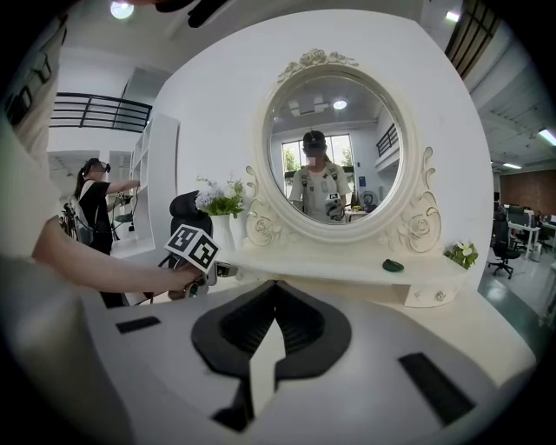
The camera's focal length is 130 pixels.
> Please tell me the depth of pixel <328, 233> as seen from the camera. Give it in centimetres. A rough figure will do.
38 centimetres or so.
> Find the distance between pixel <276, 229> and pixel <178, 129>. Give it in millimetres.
I'd say 1327 millimetres.
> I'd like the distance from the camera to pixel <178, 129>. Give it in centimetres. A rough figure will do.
About 91 centimetres from the camera.
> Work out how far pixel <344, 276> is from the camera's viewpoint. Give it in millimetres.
276 millimetres, roughly.
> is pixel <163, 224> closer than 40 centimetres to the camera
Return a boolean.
false
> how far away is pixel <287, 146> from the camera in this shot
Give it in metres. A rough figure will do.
It's 0.44 metres away.
